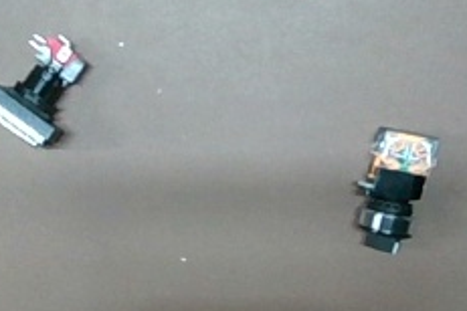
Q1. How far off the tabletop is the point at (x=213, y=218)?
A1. It's 0.0cm up.

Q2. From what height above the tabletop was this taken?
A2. The camera is at 51.6cm.

